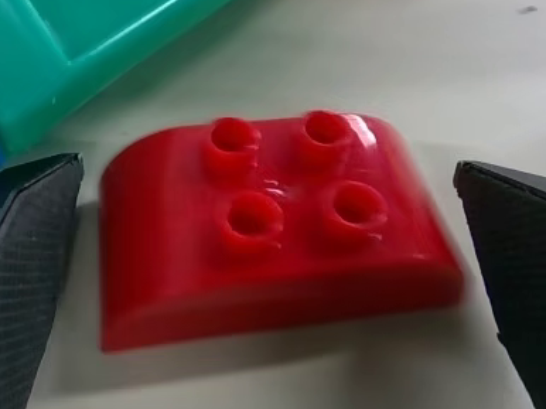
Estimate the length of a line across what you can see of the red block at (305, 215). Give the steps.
Real size ≈ 5.4 cm
Endpoints: (100, 243), (429, 199)
Size in pixels = √((429 − 100)² + (243 − 199)²) = 332 px
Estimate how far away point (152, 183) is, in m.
0.088
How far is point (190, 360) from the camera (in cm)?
8.8
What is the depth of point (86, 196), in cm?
10.4
